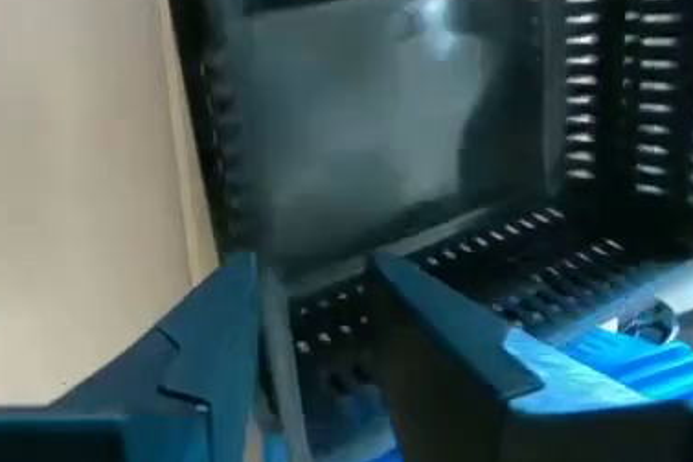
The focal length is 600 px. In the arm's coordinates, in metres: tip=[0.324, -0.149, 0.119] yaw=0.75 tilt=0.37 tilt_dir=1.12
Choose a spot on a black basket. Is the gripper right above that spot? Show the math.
Black basket: pixel (458, 78)
Spot straight below the gripper: (182, 169)
Offset right in the picture ~ 0.111 m
Offset up in the picture ~ 0.033 m
Picture right, in the arm's axes = (cos(yaw), sin(yaw)) = (cos(0.75), sin(0.75)) = (0.732, 0.682)
Picture up, in the arm's axes = (-sin(yaw), cos(yaw)) = (-0.682, 0.732)
Move = offset right * picture right + offset up * picture up = 0.111 * (0.732, 0.682) + 0.033 * (-0.682, 0.732) = (0.059, 0.100) m
New position = tip + move = (0.324, -0.149) + (0.059, 0.100) = (0.383, -0.049) m
Distance to move = sqrt(0.059**2 + 0.100**2) = 0.116 m
Lined up (within 0.02 m)? 0.116 >= 0.02, so no
